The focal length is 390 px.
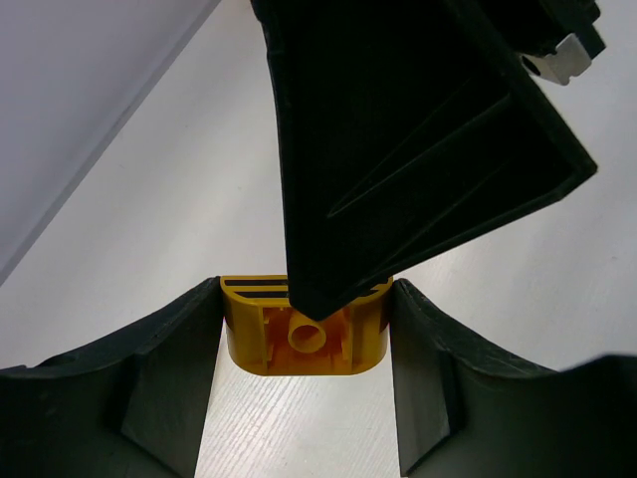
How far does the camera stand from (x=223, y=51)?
55.1 cm

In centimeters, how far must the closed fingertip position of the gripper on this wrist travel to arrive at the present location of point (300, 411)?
27.3

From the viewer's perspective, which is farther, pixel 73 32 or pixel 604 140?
pixel 73 32

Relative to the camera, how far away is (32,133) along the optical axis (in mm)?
485

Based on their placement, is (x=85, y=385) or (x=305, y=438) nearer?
(x=85, y=385)

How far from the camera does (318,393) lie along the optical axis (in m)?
0.382

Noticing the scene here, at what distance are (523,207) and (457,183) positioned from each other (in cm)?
1.4

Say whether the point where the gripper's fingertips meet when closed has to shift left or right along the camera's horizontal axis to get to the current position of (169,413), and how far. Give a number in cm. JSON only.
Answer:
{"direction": "left", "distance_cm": 3.0}

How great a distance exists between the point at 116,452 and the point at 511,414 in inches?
2.69

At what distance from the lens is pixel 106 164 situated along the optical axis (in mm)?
528

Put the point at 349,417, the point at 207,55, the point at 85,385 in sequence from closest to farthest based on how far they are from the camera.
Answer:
the point at 85,385 → the point at 349,417 → the point at 207,55

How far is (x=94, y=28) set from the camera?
488mm

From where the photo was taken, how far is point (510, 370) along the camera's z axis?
2.63 inches

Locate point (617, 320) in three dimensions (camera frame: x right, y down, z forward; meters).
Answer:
(0.276, 0.069, 0.351)

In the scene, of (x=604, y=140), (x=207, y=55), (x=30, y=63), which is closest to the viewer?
(x=604, y=140)

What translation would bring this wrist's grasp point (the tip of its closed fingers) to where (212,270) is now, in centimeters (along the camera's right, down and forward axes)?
(-11.2, 1.2, 29.7)

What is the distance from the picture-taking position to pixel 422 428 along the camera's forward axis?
91mm

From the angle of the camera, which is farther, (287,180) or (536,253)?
(536,253)

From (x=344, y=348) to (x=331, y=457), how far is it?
0.923ft

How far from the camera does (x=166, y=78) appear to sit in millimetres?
557

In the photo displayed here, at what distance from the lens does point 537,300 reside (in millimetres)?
369

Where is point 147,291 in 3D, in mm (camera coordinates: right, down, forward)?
(-196, 54, 454)

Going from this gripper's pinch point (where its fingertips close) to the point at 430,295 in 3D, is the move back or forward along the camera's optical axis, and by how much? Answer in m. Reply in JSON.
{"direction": "forward", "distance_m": 0.241}

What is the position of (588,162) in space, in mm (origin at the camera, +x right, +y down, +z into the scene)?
(52, -16, 73)

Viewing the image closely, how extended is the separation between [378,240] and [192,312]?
0.185ft

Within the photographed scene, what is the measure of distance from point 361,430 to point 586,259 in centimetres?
27.2

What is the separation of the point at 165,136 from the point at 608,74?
0.538m
